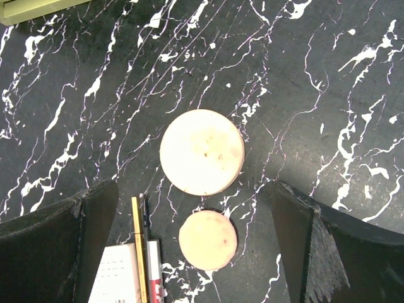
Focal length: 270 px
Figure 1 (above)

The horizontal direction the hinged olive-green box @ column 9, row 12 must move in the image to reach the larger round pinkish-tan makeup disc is right.
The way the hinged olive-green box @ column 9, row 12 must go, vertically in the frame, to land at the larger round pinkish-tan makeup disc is down.
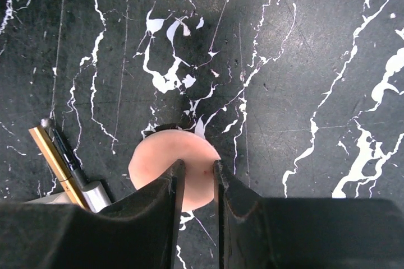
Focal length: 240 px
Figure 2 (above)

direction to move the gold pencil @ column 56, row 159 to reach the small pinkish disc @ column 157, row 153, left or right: right
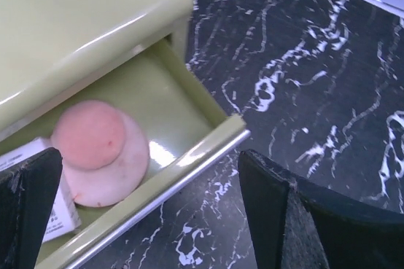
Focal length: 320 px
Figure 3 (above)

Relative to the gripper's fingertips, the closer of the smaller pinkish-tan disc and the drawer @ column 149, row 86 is the smaller pinkish-tan disc.
